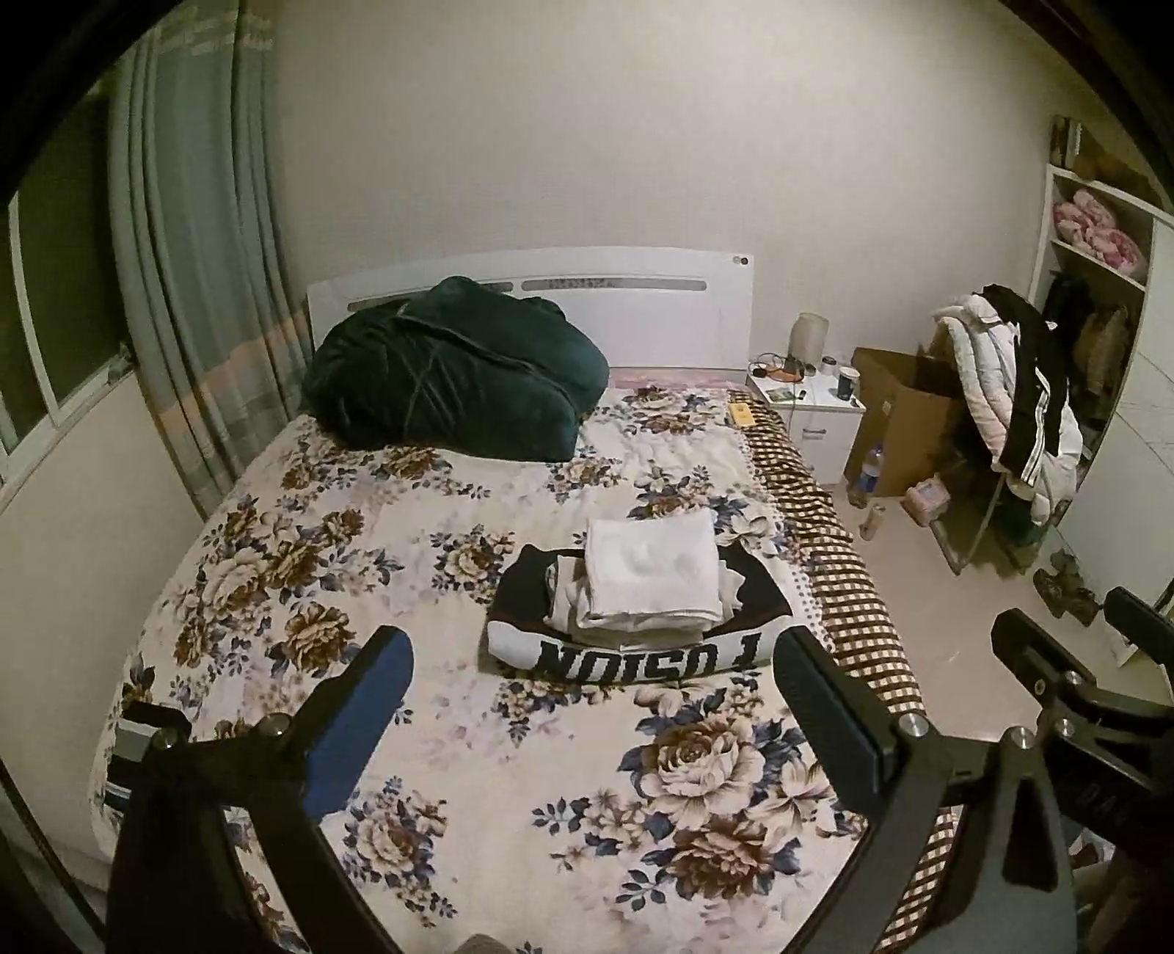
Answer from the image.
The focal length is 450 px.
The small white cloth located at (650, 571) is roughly 21.1 cm across.
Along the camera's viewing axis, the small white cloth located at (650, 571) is 70.9 cm out.
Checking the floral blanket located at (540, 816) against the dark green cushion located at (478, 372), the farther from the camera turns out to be the dark green cushion.
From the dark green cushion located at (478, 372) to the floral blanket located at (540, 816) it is 106.6 cm.
